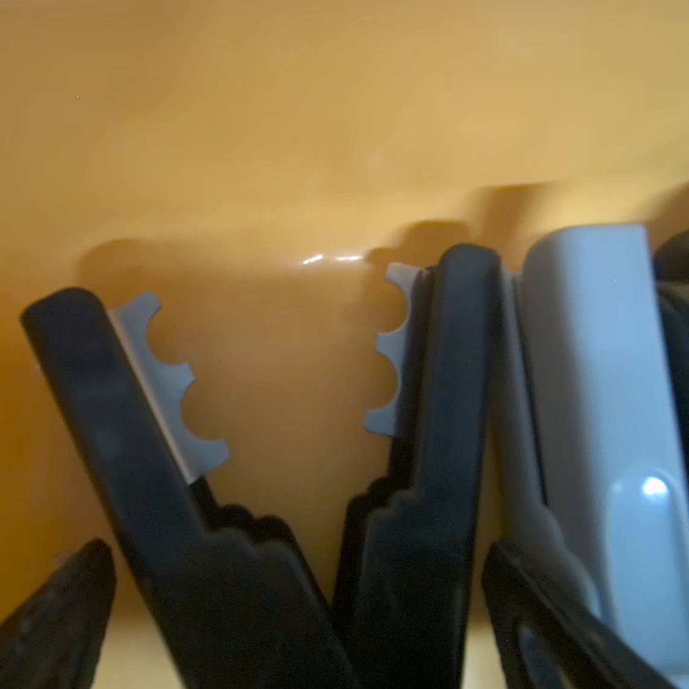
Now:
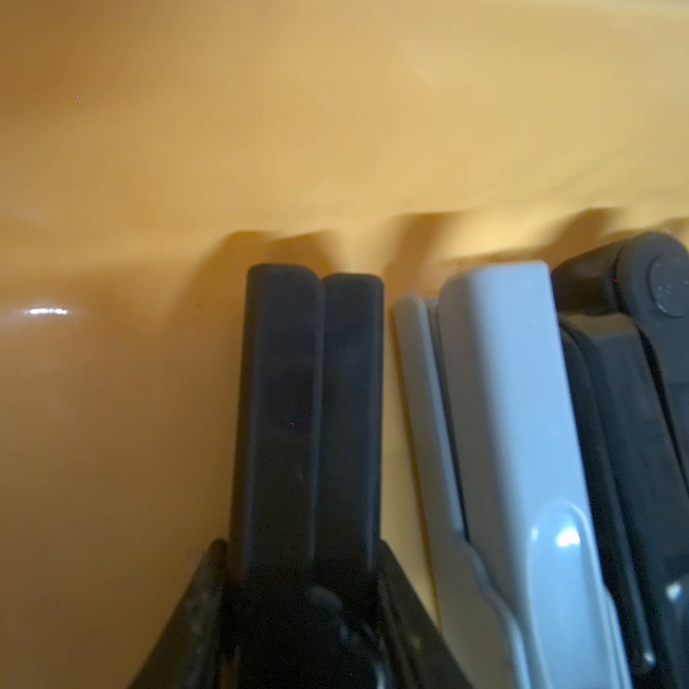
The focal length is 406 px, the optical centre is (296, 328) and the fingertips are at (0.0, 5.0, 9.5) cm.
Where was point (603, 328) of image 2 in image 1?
out of view
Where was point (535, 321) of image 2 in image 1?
[626, 282]
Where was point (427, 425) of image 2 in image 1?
[508, 390]
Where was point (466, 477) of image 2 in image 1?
[546, 438]
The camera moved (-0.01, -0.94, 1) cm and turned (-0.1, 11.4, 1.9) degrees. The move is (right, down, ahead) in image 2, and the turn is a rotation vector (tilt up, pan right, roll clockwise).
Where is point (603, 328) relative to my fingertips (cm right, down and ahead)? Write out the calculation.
In image 1: out of view, so can't triangulate
Depth by eye ≈ 9.6 cm
Right of the camera = (x − centre x) × depth ÷ focal length = (603 − 296) × 9.6 ÷ 406 = 7.3 cm
Down from the camera = (y − centre y) × depth ÷ focal length = (328 − 328) × 9.6 ÷ 406 = 0.0 cm
From the fingertips = (right, down, depth) − fingertips = (7.3, 0.0, 9.6) − (0.0, 5.0, 9.5) = (7.3, -5.0, 0.1) cm
Between the fingers? no
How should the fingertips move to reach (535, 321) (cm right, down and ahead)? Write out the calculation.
In image 1: (626, 282)
Lens distortion: small
Corrected for the turn = (626, 282) rotated by (0.1, -11.4, -1.9) degrees = (508, 279)
Disparity in y = 279 − 321 = -42 px
Pixels from centre = 279 − 328 = -49 px
Depth = (focal length × move down − pixels from centre × move ahead) ÷ disparity = (406 × (-0.94) − (-49) × 1) ÷ (-42) = (-381.64 − (-49)) ÷ (-42) = -332.64 ÷ (-42) = 7.9 cm
Right of the camera = (x − centre x) × depth ÷ focal length = (535 − 296) × 7.9 ÷ 406 = 4.7 cm
Down from the camera = (y − centre y) × depth ÷ focal length = (321 − 328) × 7.9 ÷ 406 = -0.1 cm
From the fingertips = (right, down, depth) − fingertips = (4.7, -0.1, 7.9) − (0.0, 5.0, 9.5) = (4.7, -5.1, -1.6) cm
Between the fingers? no
